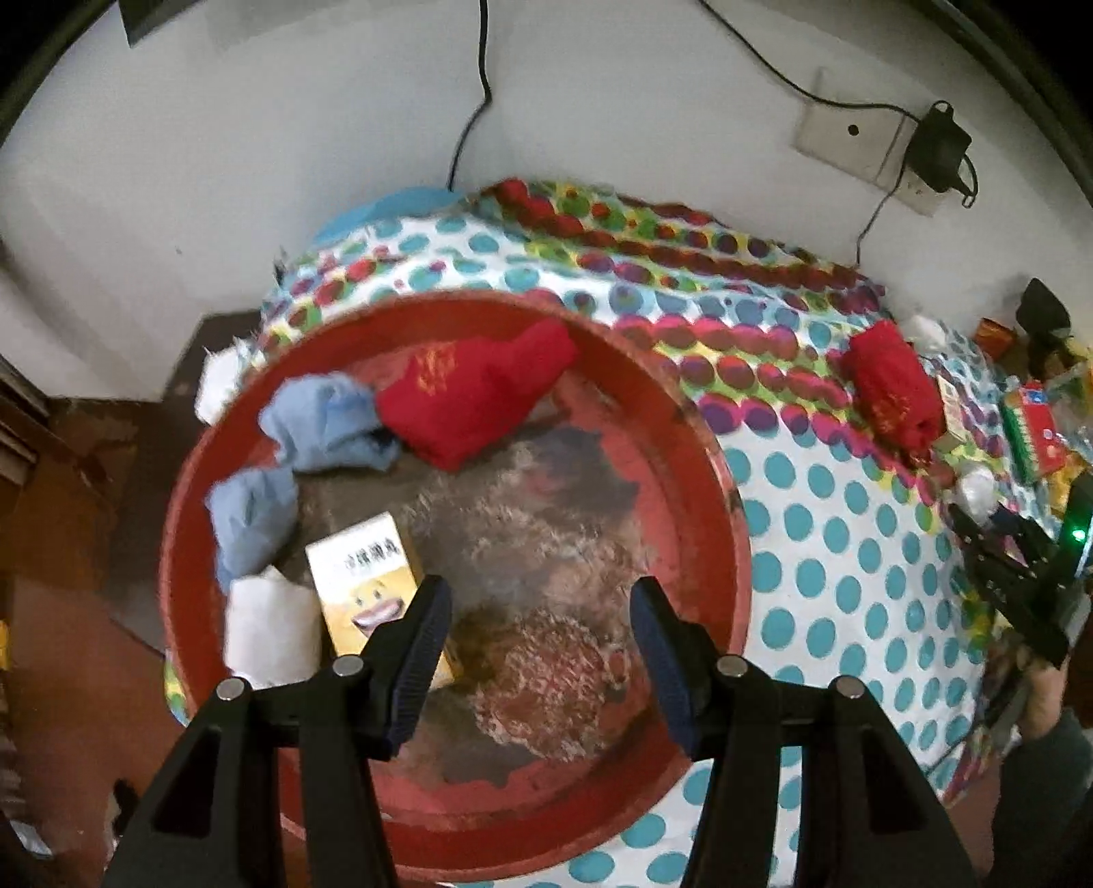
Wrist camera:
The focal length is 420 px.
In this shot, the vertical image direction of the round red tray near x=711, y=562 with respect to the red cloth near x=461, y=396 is down.
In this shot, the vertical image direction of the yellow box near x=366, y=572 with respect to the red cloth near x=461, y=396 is down.
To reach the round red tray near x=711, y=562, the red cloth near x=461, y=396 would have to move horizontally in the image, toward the right.
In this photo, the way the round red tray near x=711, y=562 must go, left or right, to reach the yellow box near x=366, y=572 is left.
